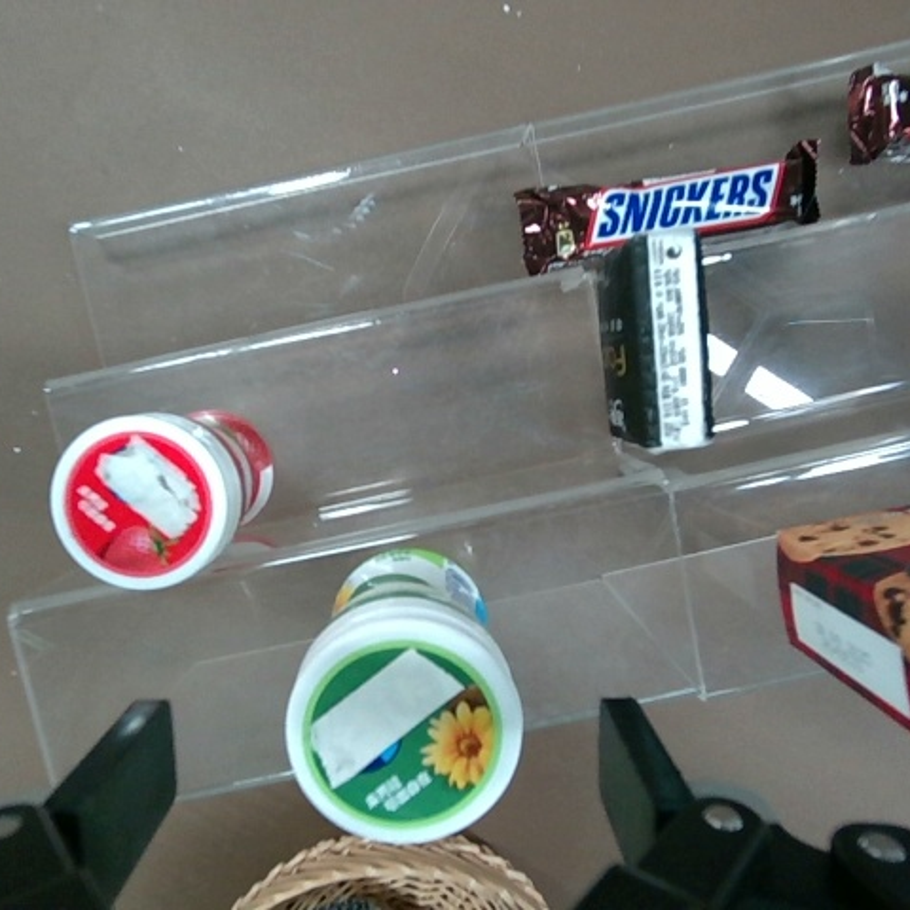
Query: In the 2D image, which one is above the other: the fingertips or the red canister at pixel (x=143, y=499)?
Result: The red canister at pixel (x=143, y=499) appears above the fingertips in the 2D image.
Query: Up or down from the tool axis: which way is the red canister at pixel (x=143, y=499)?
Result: It's up.
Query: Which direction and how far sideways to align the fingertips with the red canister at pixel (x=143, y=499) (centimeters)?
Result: Roughly 8.0 cm left.
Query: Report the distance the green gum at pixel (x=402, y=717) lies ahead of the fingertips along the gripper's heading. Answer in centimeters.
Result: It's 1.1 cm.
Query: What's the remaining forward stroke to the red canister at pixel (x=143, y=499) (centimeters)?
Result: Something like 7.2 cm.
